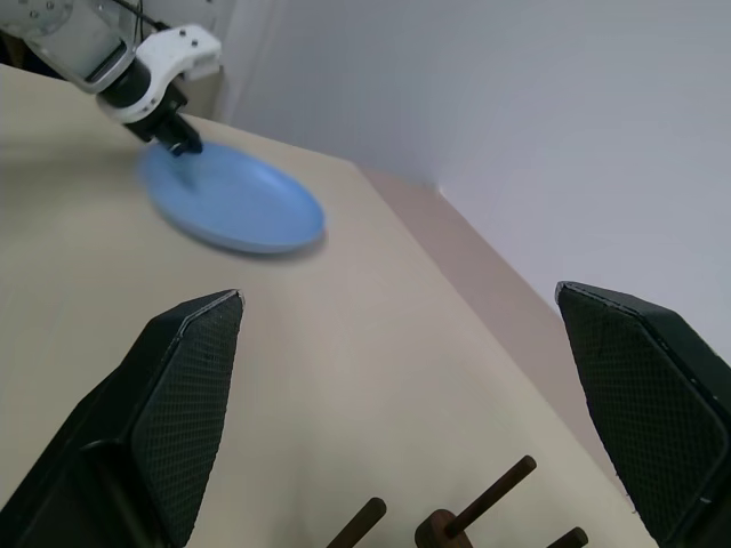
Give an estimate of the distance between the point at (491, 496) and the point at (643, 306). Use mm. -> 222 millimetres
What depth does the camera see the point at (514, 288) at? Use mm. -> 676 millimetres
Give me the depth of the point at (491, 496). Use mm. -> 259 millimetres
